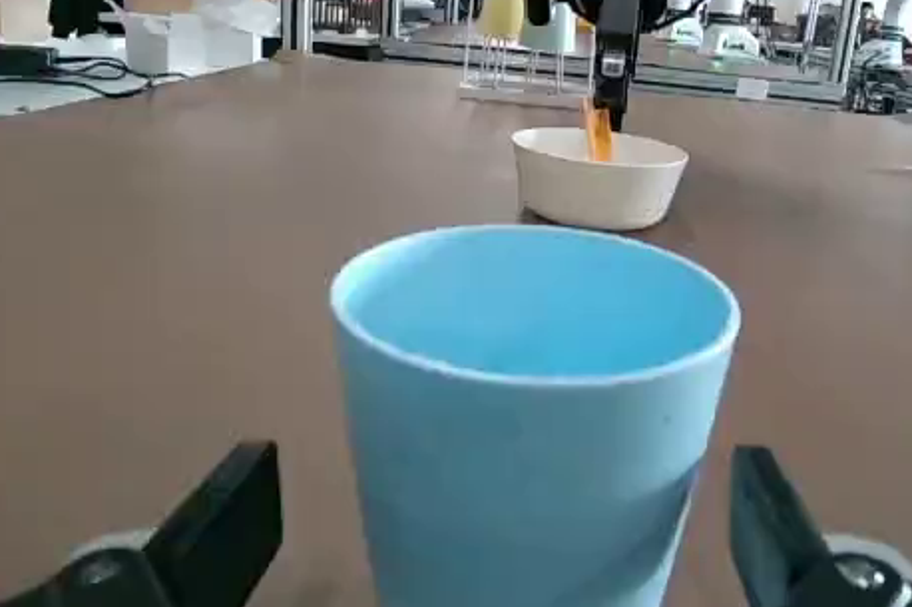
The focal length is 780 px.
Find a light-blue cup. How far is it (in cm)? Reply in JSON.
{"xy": [478, 466], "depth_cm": 12.3}
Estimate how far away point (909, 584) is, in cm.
9.5
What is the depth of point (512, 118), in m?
0.906
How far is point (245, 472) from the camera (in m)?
0.128
